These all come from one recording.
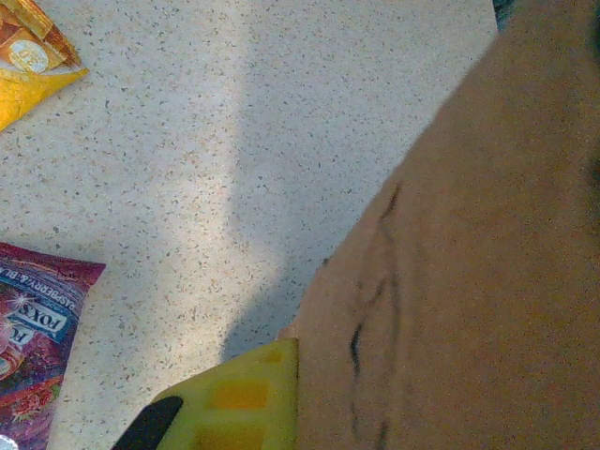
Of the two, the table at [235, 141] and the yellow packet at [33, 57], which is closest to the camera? The yellow packet sits closer.
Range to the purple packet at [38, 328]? Roughly 0.222m from the viewpoint.
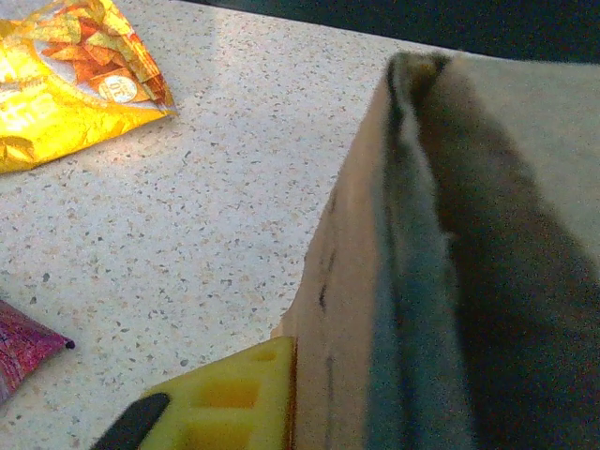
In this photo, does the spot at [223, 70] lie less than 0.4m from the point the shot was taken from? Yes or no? Yes
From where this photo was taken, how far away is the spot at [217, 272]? It's about 0.191m away.
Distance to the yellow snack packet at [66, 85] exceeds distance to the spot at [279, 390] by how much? Around 0.143m, I think.
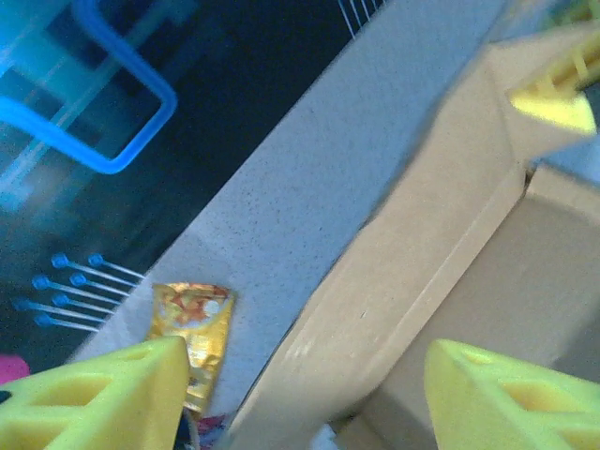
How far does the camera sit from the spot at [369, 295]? Maybe 0.230m.
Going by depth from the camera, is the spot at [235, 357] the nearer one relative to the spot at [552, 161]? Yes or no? No
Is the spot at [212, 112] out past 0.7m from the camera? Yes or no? No
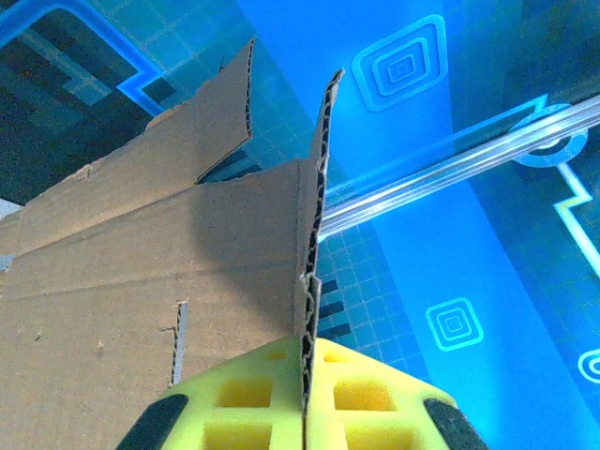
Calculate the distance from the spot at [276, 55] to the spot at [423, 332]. Around 0.493m, point to point.
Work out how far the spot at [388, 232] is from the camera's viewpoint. About 0.701m from the camera.
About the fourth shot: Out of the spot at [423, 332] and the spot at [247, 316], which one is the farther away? My answer is the spot at [423, 332].
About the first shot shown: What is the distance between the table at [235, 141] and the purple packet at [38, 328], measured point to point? Just about 0.207m.
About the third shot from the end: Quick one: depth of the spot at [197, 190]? 0.217m or so.
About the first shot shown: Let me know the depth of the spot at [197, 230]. The depth is 0.311m.
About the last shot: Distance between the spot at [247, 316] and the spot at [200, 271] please About 0.039m apart.
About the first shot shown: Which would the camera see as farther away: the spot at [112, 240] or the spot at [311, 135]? Farther: the spot at [311, 135]
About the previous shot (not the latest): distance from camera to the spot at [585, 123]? Depth: 0.168m.
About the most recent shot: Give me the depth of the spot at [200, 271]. I'd estimate 0.171m.
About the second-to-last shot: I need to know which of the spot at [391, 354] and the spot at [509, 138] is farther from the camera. That's the spot at [391, 354].
